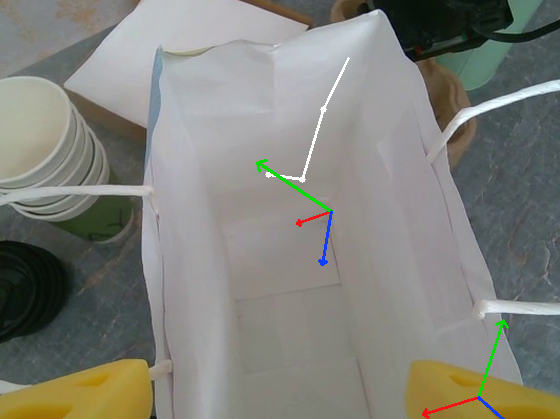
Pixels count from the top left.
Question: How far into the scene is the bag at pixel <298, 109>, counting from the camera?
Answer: ~0.239 meters

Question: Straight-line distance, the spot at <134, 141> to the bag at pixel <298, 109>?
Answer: ~0.306 meters

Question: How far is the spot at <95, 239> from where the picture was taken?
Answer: ~0.418 meters

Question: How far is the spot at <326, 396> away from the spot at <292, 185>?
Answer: ~0.196 meters

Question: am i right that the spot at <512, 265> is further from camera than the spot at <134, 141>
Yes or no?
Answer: no

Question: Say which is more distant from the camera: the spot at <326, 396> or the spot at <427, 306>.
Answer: the spot at <326, 396>

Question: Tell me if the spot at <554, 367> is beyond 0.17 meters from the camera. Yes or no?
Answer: yes

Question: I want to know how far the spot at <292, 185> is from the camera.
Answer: ~0.347 meters

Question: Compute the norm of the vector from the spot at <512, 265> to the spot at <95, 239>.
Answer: ~0.425 meters

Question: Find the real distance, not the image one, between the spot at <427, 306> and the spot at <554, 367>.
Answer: ~0.285 meters

